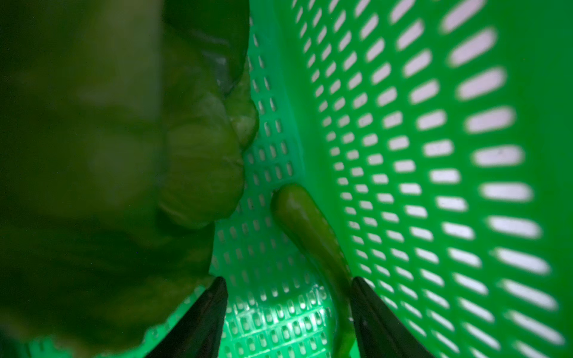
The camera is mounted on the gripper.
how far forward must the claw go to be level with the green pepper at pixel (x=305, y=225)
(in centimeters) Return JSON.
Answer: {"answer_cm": 1.2}
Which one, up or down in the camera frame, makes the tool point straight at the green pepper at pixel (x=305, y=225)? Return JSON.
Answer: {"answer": "up"}
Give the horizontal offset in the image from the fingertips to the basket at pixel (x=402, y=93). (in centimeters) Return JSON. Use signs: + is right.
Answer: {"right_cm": 3.4}
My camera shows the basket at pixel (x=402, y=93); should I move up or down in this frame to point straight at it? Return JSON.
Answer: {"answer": "up"}
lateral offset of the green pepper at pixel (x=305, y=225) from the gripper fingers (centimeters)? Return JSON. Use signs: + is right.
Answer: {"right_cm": 0.9}
